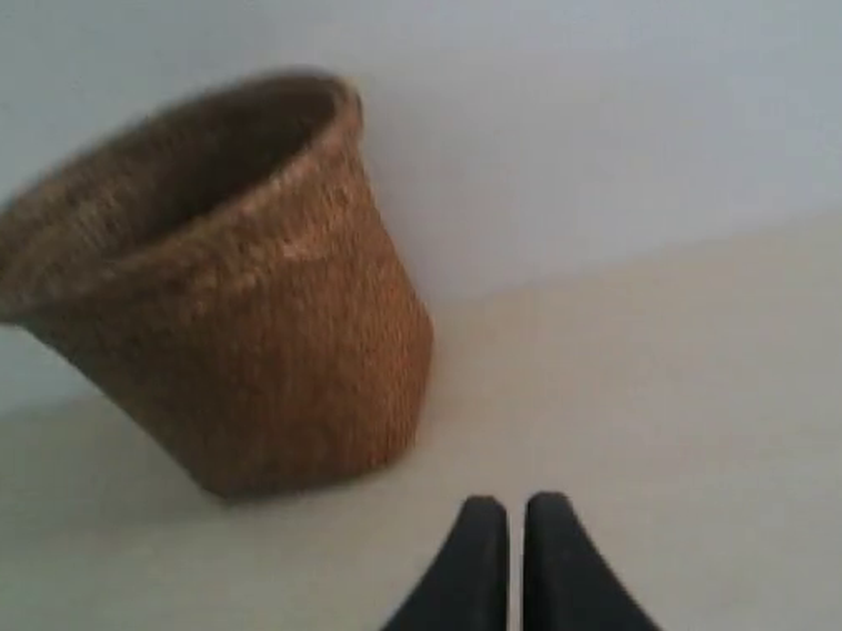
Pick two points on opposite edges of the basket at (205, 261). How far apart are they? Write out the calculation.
Real size ≈ 30.6 cm
Opposite edges: (145, 120), (264, 491)
Size in pixels = √((264 - 145)² + (491 - 120)²) = 390 px
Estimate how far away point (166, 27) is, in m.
0.601
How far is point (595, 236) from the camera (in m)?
0.696
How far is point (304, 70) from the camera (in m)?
0.603
